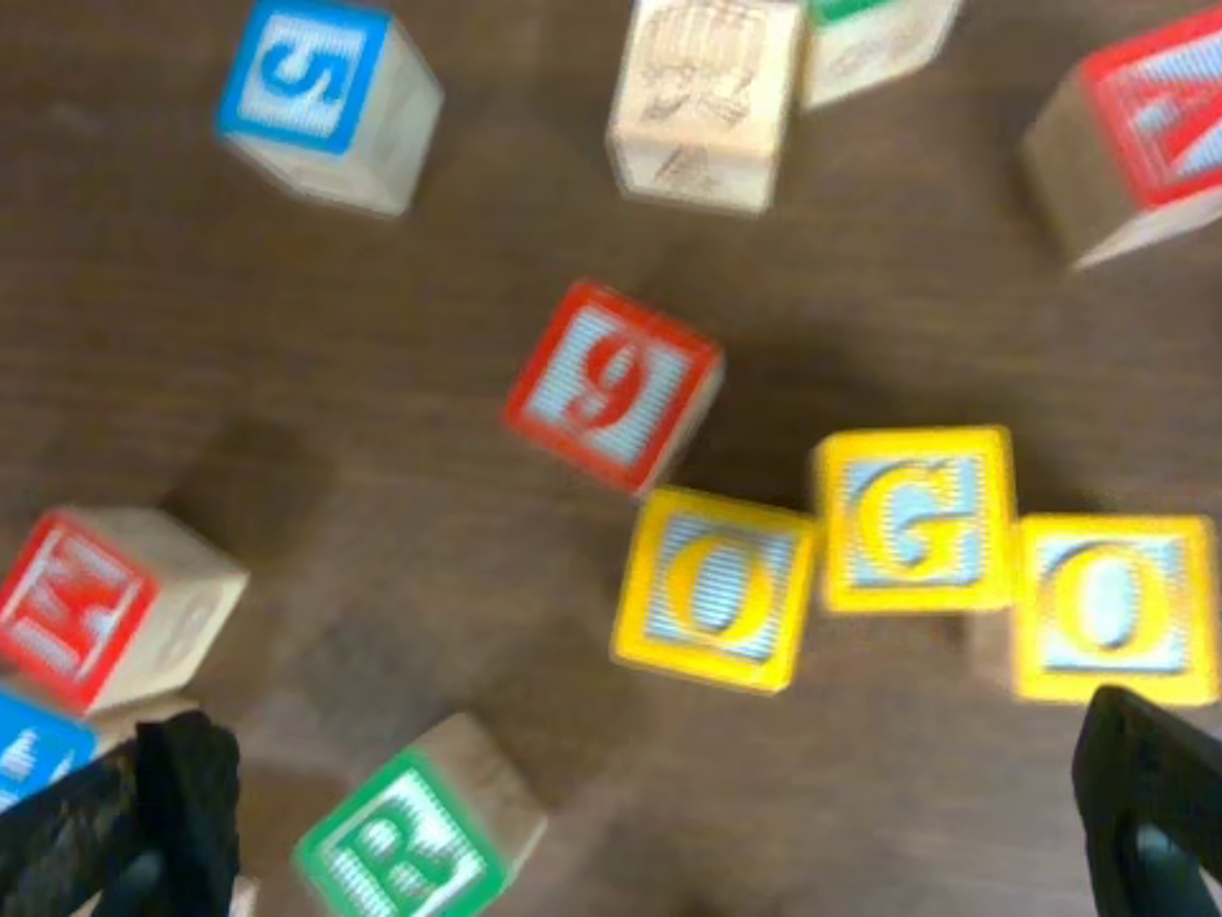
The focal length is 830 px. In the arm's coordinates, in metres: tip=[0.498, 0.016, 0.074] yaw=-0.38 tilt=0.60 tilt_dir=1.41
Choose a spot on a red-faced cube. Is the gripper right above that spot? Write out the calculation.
Red-faced cube: pixel (625, 370)
Where the gripper would land: (680, 668)
Gap right in the picture ≈ -0.007 m
Gap up in the picture ≈ 0.056 m
Picture right, in the arm's axes = (cos(yaw), sin(yaw)) = (cos(-0.38), sin(-0.38)) = (0.929, -0.371)
Picture up, in the arm's axes = (-sin(yaw), cos(yaw)) = (0.371, 0.929)
Move = gap right × picture right + gap up × picture up = -0.007 × (0.929, -0.371) + 0.056 × (0.371, 0.929) = (0.014, 0.055) m
Target = tip + move = (0.498, 0.016) + (0.014, 0.055) = (0.512, 0.071) m
Distance to move = √(0.014² + 0.055²) = 0.057 m
Lined up (within 0.02 m)? 0.057 ≥ 0.02, so no
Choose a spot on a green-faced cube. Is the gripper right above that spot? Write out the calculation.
Green-faced cube: pixel (421, 844)
Where the gripper would land: (680, 668)
Gap right in the picture ≈ -0.044 m
Gap up in the picture ≈ -0.028 m
Picture right, in the arm's axes = (cos(yaw), sin(yaw)) = (cos(-0.38), sin(-0.38)) = (0.929, -0.371)
Picture up, in the arm's axes = (-sin(yaw), cos(yaw)) = (0.371, 0.929)
Move = gap right × picture right + gap up × picture up = -0.044 × (0.929, -0.371) + (-0.028) × (0.371, 0.929) = (-0.051, -0.010) m
Target = tip + move = (0.498, 0.016) + (-0.051, -0.010) = (0.447, 0.006) m
Distance to move = √((-0.051)² + (-0.010)²) = 0.052 m
Lined up (within 0.02 m)? 0.052 ≥ 0.02, so no
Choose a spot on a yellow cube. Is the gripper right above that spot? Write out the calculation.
Yellow cube: pixel (721, 556)
Where the gripper would land: (680, 668)
Gap right in the picture ≈ 0.010 m
Gap up in the picture ≈ 0.023 m
Picture right, in the arm's axes = (cos(yaw), sin(yaw)) = (cos(-0.38), sin(-0.38)) = (0.929, -0.371)
Picture up, in the arm's axes = (-sin(yaw), cos(yaw)) = (0.371, 0.929)
Move = gap right × picture right + gap up × picture up = 0.010 × (0.929, -0.371) + 0.023 × (0.371, 0.929) = (0.018, 0.018) m
Target = tip + move = (0.498, 0.016) + (0.018, 0.018) = (0.516, 0.034) m
Distance to move = √(0.018² + 0.018²) = 0.025 m
Lined up (within 0.02 m)? 0.025 ≥ 0.02, so no
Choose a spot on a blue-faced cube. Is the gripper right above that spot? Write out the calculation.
Blue-faced cube: pixel (332, 105)
Where the gripper would land: (680, 668)
Gap right in the picture ≈ -0.066 m
Gap up in the picture ≈ 0.111 m
Picture right, in the arm's axes = (cos(yaw), sin(yaw)) = (cos(-0.38), sin(-0.38)) = (0.929, -0.371)
Picture up, in the arm's axes = (-sin(yaw), cos(yaw)) = (0.371, 0.929)
Move = gap right × picture right + gap up × picture up = -0.066 × (0.929, -0.371) + 0.111 × (0.371, 0.929) = (-0.020, 0.128) m
Target = tip + move = (0.498, 0.016) + (-0.020, 0.128) = (0.478, 0.144) m
Distance to move = √((-0.020)² + 0.128²) = 0.130 m
Lined up (within 0.02 m)? 0.130 ≥ 0.02, so no
